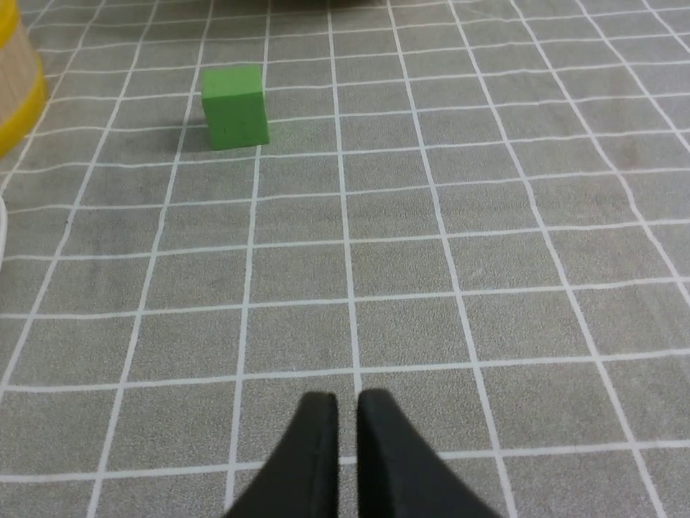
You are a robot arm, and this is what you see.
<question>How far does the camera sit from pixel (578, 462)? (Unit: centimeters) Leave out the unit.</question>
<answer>23.5</answer>
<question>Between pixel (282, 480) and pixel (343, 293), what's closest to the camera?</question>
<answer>pixel (282, 480)</answer>
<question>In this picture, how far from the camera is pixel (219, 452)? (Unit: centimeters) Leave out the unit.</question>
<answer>24.2</answer>
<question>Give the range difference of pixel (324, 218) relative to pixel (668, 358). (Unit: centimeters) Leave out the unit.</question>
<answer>7.6</answer>
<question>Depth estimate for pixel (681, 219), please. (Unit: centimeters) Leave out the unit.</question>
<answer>32.9</answer>
